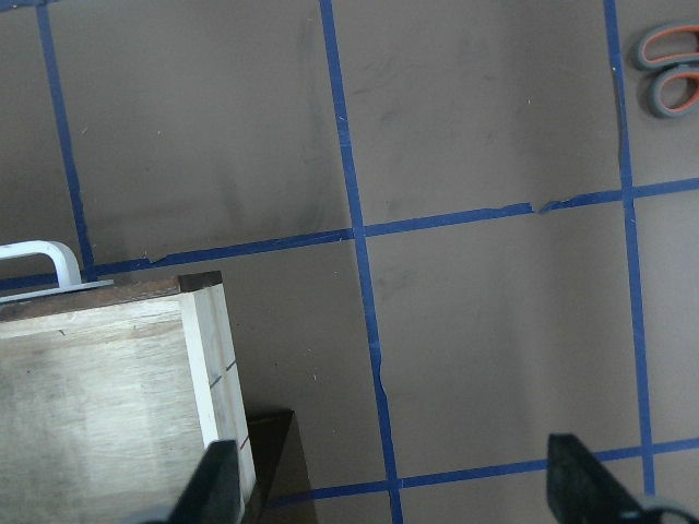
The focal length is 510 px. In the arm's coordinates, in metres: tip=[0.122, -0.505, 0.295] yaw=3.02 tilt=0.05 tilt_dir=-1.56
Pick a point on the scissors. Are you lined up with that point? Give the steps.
Scissors: pixel (678, 66)
Where the gripper would land: (370, 311)
Error right in the picture ≈ 0.262 m
Error up in the picture ≈ 0.206 m
Picture right, in the arm's axes = (cos(yaw), sin(yaw)) = (cos(3.02), sin(3.02)) = (-0.993, 0.121)
Picture up, in the arm's axes = (-sin(yaw), cos(yaw)) = (-0.121, -0.993)
Move = error right × picture right + error up × picture up = 0.262 × (-0.993, 0.121) + 0.206 × (-0.121, -0.993) = (-0.285, -0.173) m
New position = tip + move = (0.122, -0.505) + (-0.285, -0.173) = (-0.163, -0.678) m
Length of the move = √((-0.285)² + (-0.173)²) = 0.333 m
Lined up (within 0.02 m)? 0.333 ≥ 0.02, so no
